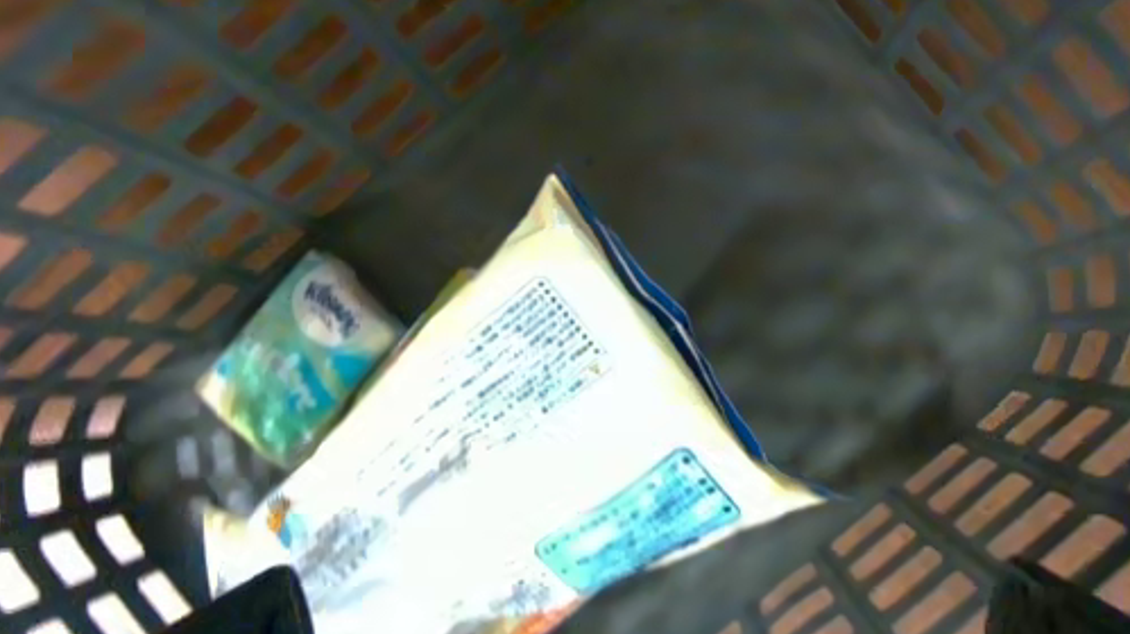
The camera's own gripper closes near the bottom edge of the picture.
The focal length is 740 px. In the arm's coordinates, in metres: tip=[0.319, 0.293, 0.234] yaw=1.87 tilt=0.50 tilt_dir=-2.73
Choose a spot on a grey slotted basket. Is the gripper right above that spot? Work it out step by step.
Grey slotted basket: at (223, 100)
Going straight down, the gripper lands at: (677, 471)
Gap right in the picture: about -0.135 m
Gap up in the picture: about 0.109 m
Picture right, in the arm's axes = (cos(yaw), sin(yaw)) = (cos(1.87), sin(1.87)) = (-0.295, 0.956)
Picture up, in the arm's axes = (-sin(yaw), cos(yaw)) = (-0.956, -0.295)
Move = gap right * picture right + gap up * picture up = -0.135 * (-0.295, 0.956) + 0.109 * (-0.956, -0.295) = (-0.064, -0.161) m
New position = tip + move = (0.319, 0.293) + (-0.064, -0.161) = (0.255, 0.132) m
Length of the move = sqrt((-0.064)^2 + (-0.161)^2) = 0.173 m
Lined up (within 0.02 m)? 0.173 >= 0.02, so no
